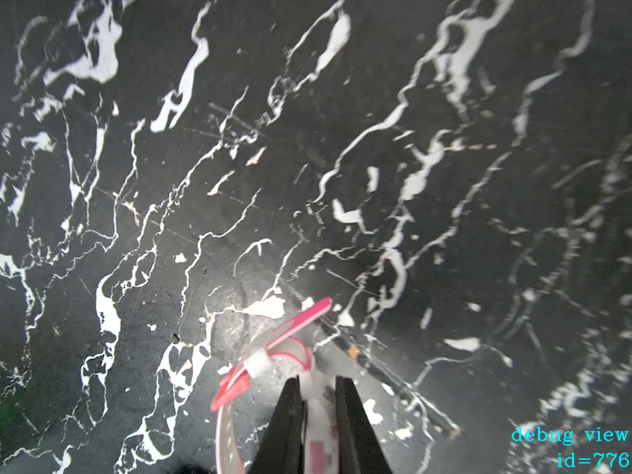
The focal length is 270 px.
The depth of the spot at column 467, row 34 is 4.7 inches.
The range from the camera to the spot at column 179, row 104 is 5.7 inches.
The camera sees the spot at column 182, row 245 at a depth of 5.9 inches.
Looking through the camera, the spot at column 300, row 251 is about 5.4 inches away.
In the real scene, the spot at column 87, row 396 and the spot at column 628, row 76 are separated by 12.6 inches, point to point.
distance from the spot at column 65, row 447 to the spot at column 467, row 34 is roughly 12.4 inches
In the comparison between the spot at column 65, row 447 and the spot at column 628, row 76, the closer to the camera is the spot at column 628, row 76.
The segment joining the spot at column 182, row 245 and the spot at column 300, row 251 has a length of 2.6 inches.
